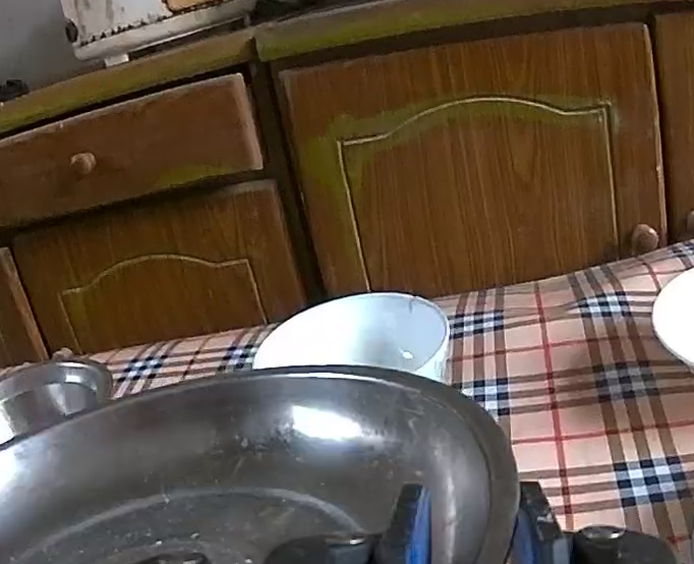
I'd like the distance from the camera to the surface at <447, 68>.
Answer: Approx. 72 cm.
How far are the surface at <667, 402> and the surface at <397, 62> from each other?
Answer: Approx. 43 cm.
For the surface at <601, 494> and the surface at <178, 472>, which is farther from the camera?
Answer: The surface at <601, 494>.
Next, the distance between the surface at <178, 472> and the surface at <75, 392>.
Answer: Approx. 40 cm.
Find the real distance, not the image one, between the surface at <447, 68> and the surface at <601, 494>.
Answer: Approx. 46 cm.
